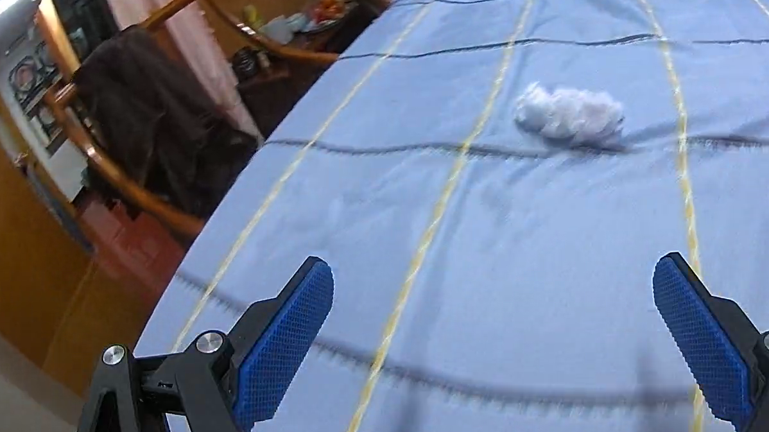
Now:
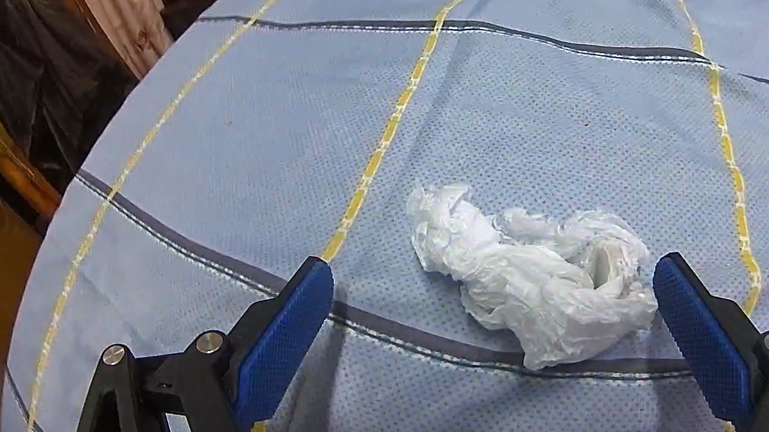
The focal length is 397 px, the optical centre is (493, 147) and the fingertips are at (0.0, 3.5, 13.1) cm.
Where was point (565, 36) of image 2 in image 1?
[581, 39]
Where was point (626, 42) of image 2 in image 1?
[615, 37]
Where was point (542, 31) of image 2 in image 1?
[567, 40]
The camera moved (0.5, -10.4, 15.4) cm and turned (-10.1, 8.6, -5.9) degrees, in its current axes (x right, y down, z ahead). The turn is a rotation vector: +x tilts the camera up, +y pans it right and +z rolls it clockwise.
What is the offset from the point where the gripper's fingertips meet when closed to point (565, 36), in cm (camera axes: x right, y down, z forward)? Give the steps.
Match in image 1: (581, 39)
Lens distortion: small
Without the rotation = (581, 39) rotated by (10.1, -8.6, 5.9) degrees = (538, -30)
Disparity in y = -30 − 36 = -66 px
Pixels from centre = -30 − 147 = -177 px
Depth = (focal length × move down − pixels from centre × move ahead) / disparity = (397 × (-10.4) − (-177) × 15.4) / (-66) = (-4128.8 − (-2725.8)) / (-66) = -1403 / (-66) = 21.3 cm
Right of the camera ≈ 4.0 cm
Down from the camera ≈ -6.2 cm
Offset = (right, down, depth) − fingertips = (4.0, -6.2, 21.3) − (0.0, 3.5, 13.1) = (4.0, -9.7, 8.2) cm
Would the fingertips close on that exact spot? no
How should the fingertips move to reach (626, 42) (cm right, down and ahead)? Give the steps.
Match in image 1: (615, 37)
Lens distortion: small
Without the rotation = (615, 37) rotated by (10.1, -8.6, 5.9) degrees = (572, -26)
Disparity in y = -26 − 42 = -68 px
Pixels from centre = -26 − 147 = -173 px
Depth = (focal length × move down − pixels from centre × move ahead) / disparity = (397 × (-10.4) − (-173) × 15.4) / (-68) = (-4128.8 − (-2664.2)) / (-68) = -1464.6 / (-68) = 21.5 cm
Right of the camera ≈ 7.7 cm
Down from the camera ≈ -6.1 cm
Offset = (right, down, depth) − fingertips = (7.7, -6.1, 21.5) − (0.0, 3.5, 13.1) = (7.7, -9.6, 8.4) cm
Would the fingertips close on that exact spot? no
